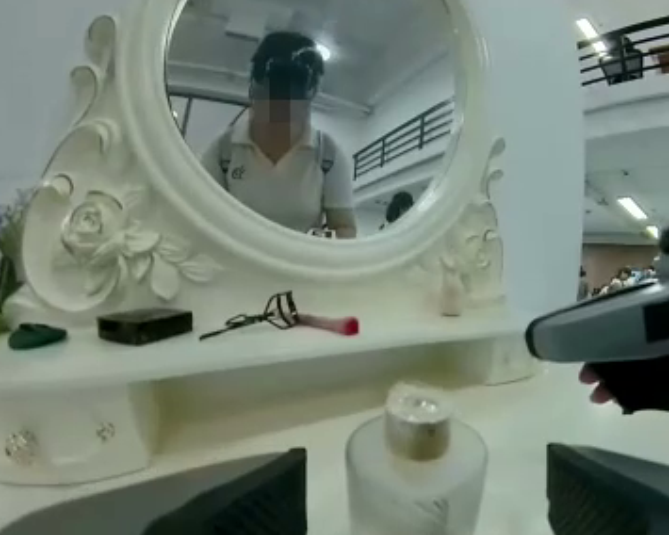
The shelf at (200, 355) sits 20.3 cm from the camera.
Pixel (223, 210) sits 29.6 cm from the camera.
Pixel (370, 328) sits 29.4 cm from the camera.
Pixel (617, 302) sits 9.3 cm from the camera.
